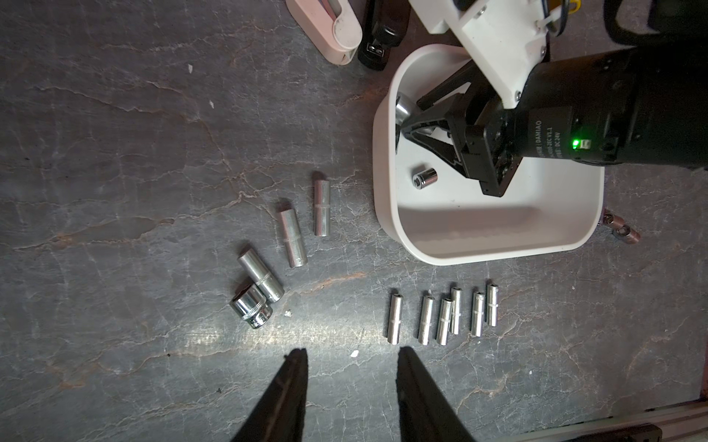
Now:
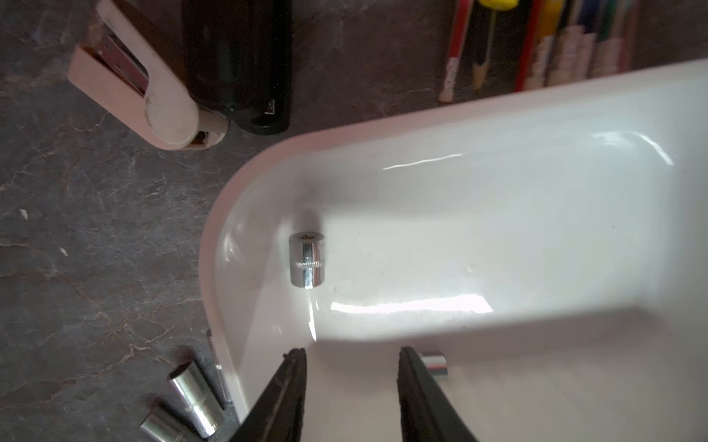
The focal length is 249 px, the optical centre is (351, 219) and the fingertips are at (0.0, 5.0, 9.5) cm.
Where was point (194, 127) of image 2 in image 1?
[358, 42]
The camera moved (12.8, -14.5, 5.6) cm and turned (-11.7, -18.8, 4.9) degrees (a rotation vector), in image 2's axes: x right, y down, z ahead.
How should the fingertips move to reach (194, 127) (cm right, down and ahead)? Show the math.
In image 1: (358, 42)
Lens distortion: small
With the camera's turn undone = (358, 42) rotated by (11.7, 18.8, -4.9) degrees = (432, -69)
Disparity in x = 432 - 194 = 238 px
Pixels from centre = 432 - 351 = 81 px
Depth = (focal length * move right - pixels from centre * move ahead) / disparity = (249 * 12.8 - 81 * 5.6) / 238 = (3187.2 - 453.6) / 238 = 2733.6 / 238 = 11.5 cm
Right of the camera ≈ -7.3 cm
Down from the camera ≈ -4.0 cm
From the fingertips = (right, down, depth) - fingertips = (-7.3, -4.0, 11.5) - (0.0, 5.0, 9.5) = (-7.3, -9.0, 2.0) cm
Between the fingers? no
